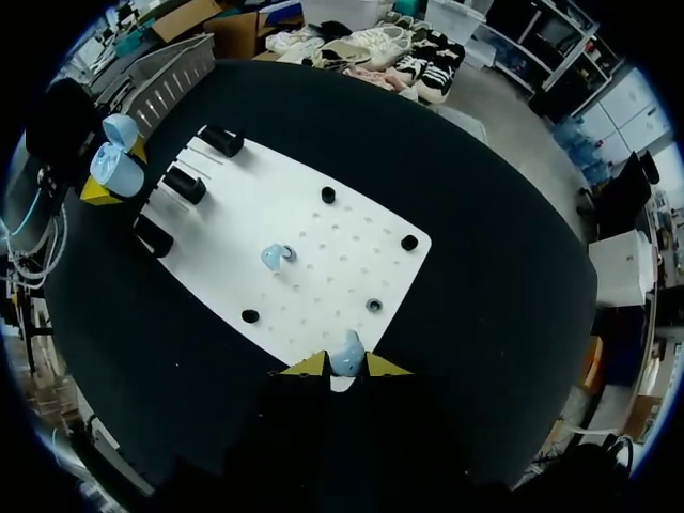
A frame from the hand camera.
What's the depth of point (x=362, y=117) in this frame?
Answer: 21.9 centimetres.
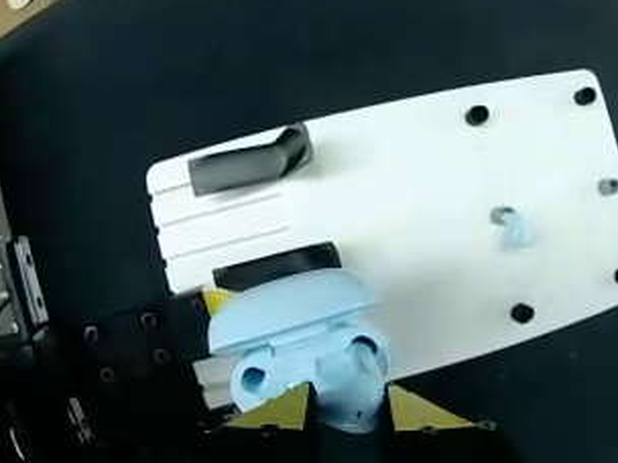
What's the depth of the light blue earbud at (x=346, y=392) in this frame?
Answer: 10.8 centimetres.
